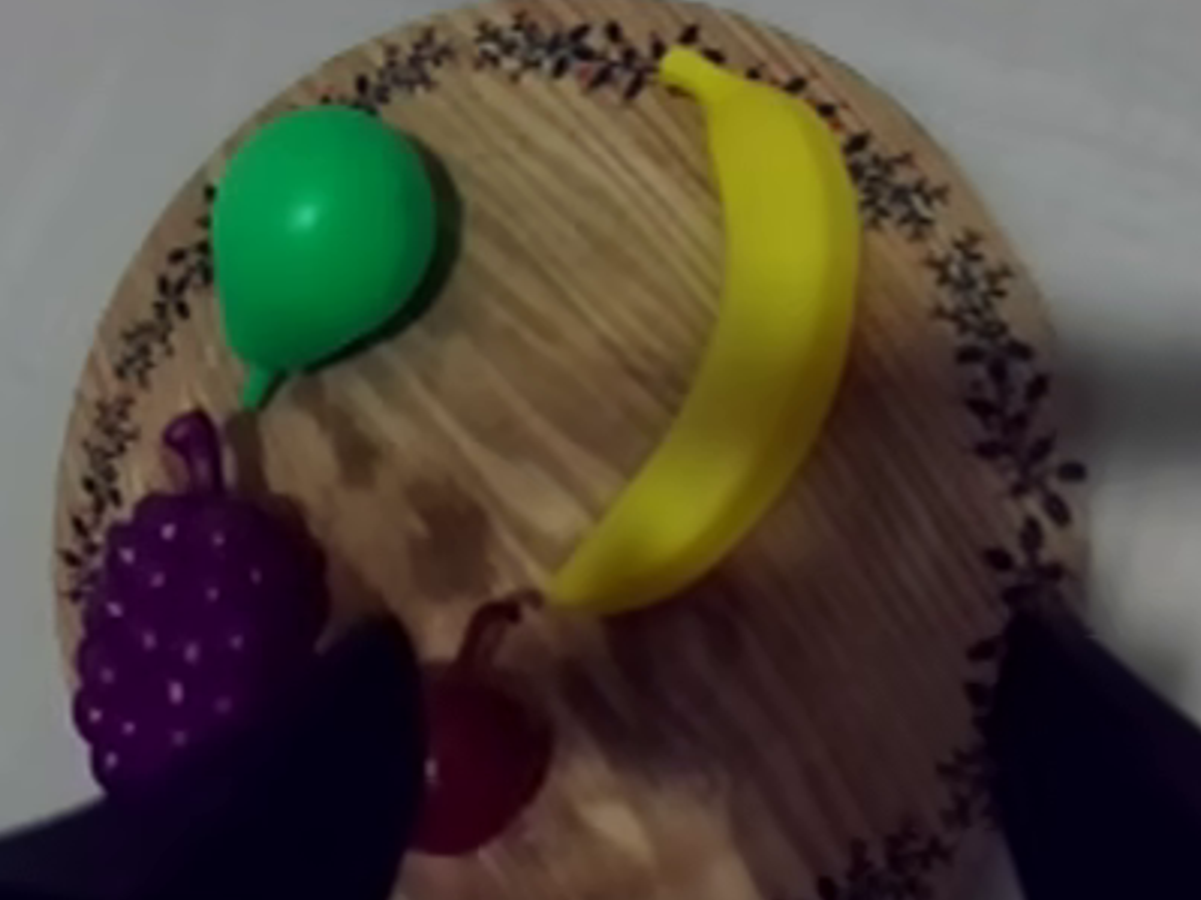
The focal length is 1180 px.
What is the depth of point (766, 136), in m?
0.272
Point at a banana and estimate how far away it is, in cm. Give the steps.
Pixel: (708, 483)
Edge pixels: (669, 594), (779, 91)
Apparent size = sqrt((779 - 669)^2 + (594 - 91)^2) = 515 px
Real size: about 12.5 cm
Depth = focal length * real size / apparent size = 1180 * 12.5 / 515 = 28.6 cm
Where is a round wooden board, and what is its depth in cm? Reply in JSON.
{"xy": [766, 799], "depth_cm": 28.1}
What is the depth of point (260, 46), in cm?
35.5
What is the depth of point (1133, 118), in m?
0.300
